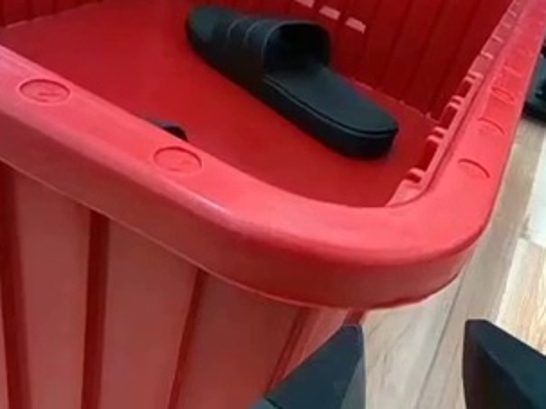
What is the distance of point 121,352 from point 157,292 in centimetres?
3.4

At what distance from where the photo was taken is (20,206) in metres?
0.168

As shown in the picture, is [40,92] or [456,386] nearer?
[40,92]

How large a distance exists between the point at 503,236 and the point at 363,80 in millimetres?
246

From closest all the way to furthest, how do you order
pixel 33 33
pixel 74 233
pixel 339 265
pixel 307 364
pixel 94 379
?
pixel 307 364 < pixel 339 265 < pixel 74 233 < pixel 94 379 < pixel 33 33

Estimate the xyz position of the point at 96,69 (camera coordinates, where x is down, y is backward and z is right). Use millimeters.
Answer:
(-115, -544, -149)

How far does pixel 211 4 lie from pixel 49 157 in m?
0.606

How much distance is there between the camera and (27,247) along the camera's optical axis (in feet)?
0.585

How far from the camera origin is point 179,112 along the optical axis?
1.721ft

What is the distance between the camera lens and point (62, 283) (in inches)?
7.08

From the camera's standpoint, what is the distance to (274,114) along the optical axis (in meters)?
0.555

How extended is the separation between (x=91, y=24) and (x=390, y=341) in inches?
16.85

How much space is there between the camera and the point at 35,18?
1.903 feet

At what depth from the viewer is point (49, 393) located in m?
0.218

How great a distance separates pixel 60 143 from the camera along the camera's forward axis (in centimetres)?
13.0

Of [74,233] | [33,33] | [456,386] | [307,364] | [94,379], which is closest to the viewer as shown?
[307,364]

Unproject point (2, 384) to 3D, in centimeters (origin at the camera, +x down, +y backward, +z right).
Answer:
(6.6, -22.5, -9.7)

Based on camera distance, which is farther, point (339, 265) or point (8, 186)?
point (8, 186)

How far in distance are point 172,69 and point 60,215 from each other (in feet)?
1.440

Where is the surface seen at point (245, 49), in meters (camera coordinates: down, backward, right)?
(-0.141, -0.557, -0.022)

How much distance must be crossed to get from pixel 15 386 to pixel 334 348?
174mm

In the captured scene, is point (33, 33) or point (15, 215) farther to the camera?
point (33, 33)

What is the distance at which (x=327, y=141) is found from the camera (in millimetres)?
528
